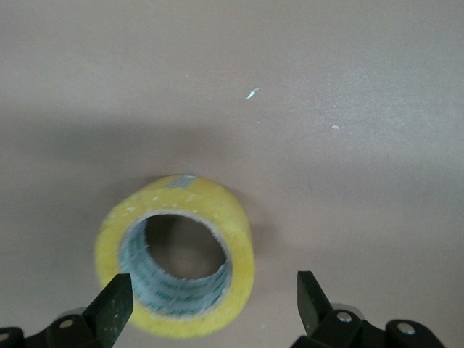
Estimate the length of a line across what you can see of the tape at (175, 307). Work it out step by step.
Real span: about 10.6 cm
Edge pixels: (136, 193), (224, 325)
Span in pixels = sqrt((224 - 136)^2 + (325 - 193)^2) = 159 px
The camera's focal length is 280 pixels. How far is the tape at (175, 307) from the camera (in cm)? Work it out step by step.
Distance from the camera = focal length * real span / span in pixels = 280 * 10.6 / 159 = 18.7 cm
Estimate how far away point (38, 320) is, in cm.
23.9
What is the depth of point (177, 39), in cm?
19.4
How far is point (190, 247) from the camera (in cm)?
22.5
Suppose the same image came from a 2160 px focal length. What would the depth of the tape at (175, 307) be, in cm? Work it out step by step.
Distance from the camera = focal length * real span / span in pixels = 2160 * 10.6 / 159 = 144.0 cm
